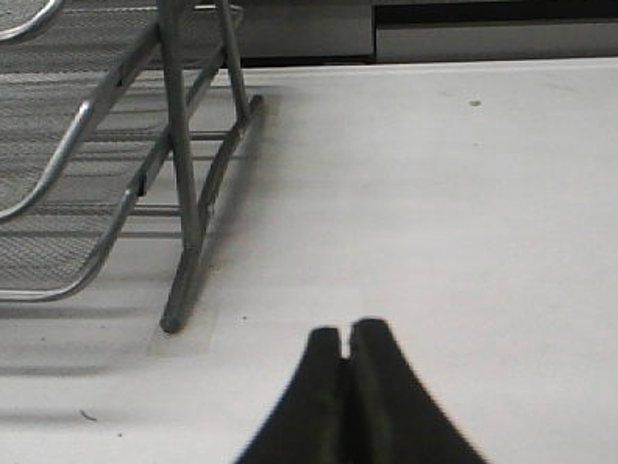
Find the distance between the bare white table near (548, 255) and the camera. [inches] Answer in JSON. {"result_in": 16.9}
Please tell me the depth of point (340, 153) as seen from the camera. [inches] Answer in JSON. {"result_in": 21.6}
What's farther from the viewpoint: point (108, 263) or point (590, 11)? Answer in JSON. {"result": "point (590, 11)"}
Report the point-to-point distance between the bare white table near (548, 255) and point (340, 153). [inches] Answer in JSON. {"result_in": 7.0}
